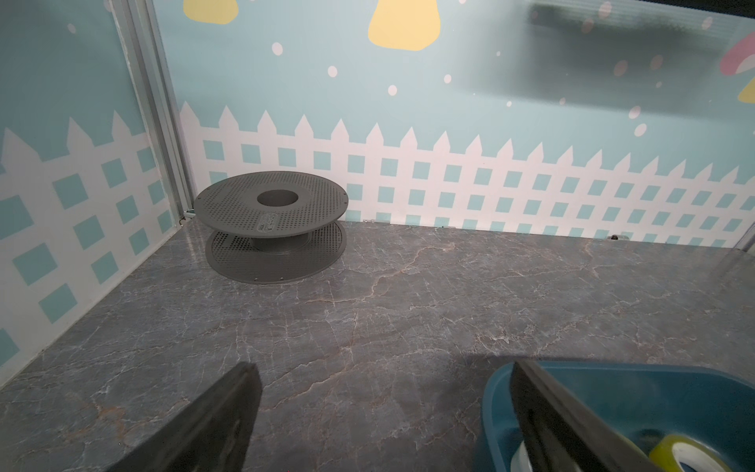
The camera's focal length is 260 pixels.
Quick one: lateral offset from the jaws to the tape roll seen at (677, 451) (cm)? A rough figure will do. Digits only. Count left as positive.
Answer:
-23
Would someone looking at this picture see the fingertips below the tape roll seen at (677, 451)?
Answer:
no
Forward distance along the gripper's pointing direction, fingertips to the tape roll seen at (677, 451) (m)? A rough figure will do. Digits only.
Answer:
0.05
